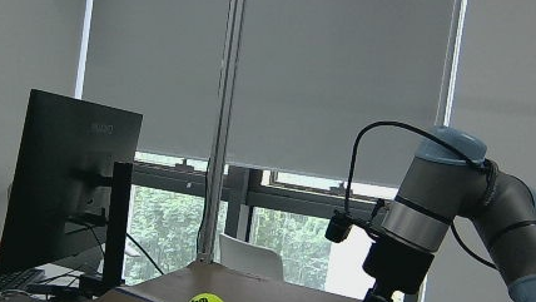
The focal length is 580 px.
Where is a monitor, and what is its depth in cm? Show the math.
Location: (70, 189)
Edge pixels: (61, 260), (92, 102)
Span in the image = √((92 - 61)² + (260 - 102)²) = 161 px
True span ≈ 31.6 cm
Depth = focal length × true span / span in the image = 580 × 31.6 / 161 = 113.8 cm
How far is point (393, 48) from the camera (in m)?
2.370
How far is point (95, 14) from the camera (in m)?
2.864
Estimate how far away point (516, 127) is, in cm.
217.0
